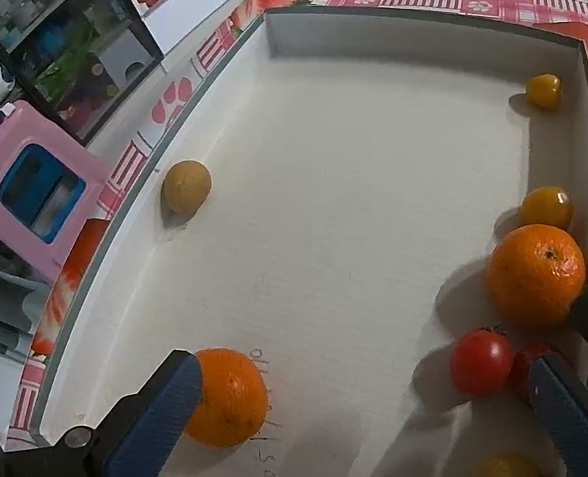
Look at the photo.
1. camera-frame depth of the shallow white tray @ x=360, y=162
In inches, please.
The camera is 7.8 in from the shallow white tray @ x=360, y=162.
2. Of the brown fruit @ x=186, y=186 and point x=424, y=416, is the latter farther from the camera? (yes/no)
no
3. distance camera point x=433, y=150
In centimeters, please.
The depth is 18.8 cm.
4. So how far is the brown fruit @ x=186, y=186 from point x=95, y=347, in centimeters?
It comes to 9.6 cm.
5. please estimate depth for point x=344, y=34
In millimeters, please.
234 mm.
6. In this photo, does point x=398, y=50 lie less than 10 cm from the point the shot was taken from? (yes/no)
no
